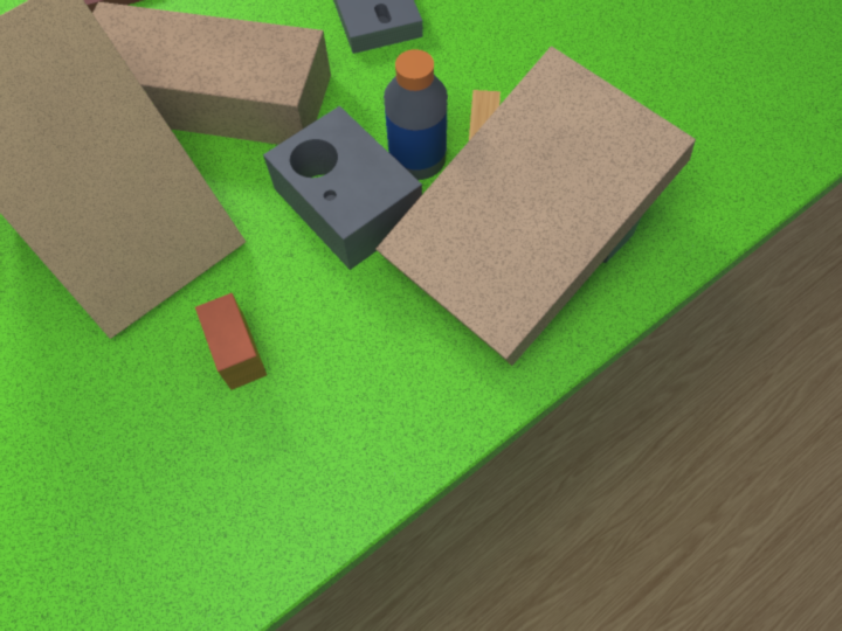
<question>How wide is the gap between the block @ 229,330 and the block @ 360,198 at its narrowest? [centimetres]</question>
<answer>9 centimeters</answer>
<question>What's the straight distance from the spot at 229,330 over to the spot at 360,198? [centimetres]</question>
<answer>15 centimeters</answer>
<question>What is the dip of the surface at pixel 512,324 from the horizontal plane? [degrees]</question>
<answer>19 deg</answer>
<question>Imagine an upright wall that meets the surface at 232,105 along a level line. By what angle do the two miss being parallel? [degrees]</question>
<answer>0 deg</answer>
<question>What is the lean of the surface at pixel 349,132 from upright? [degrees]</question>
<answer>90 deg</answer>
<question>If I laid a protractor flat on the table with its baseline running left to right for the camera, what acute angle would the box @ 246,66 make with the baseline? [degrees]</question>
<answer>11 deg</answer>
